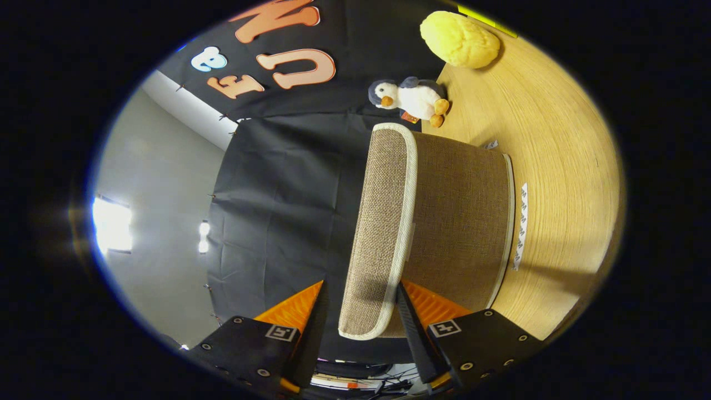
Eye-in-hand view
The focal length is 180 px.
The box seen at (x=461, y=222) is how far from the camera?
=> 16.5 centimetres.
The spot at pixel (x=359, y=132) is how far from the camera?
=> 97.2 centimetres.
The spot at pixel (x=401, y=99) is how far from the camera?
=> 39.9 centimetres.
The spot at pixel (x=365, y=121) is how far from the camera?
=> 93.8 centimetres.
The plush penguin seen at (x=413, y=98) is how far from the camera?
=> 38.0 centimetres.
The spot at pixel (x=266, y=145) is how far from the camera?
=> 103.6 centimetres.
